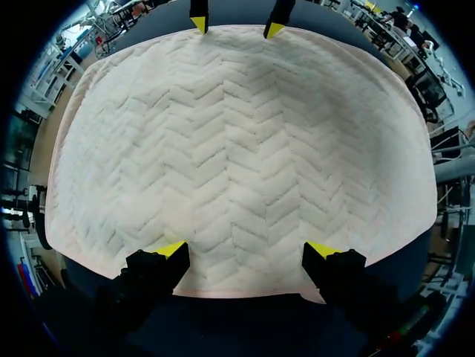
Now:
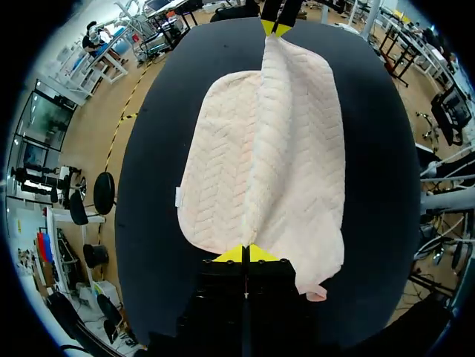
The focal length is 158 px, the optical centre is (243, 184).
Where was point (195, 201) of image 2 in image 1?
[145, 197]
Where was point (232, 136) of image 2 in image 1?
[204, 82]
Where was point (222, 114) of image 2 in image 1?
[188, 59]
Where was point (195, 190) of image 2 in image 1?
[143, 176]
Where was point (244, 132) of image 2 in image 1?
[224, 76]
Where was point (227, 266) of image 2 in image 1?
on the gripper
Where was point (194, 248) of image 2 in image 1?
hidden
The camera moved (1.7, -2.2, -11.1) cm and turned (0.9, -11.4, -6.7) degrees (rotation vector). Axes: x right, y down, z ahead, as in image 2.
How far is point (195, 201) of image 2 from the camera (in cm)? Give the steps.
Match in image 1: (145, 197)
Lens distortion: too large to triangulate
Depth by eye ≈ 23.3 cm
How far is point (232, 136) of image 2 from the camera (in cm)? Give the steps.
Match in image 1: (204, 82)
Lens distortion: too large to triangulate
Depth by eye ≈ 23.9 cm
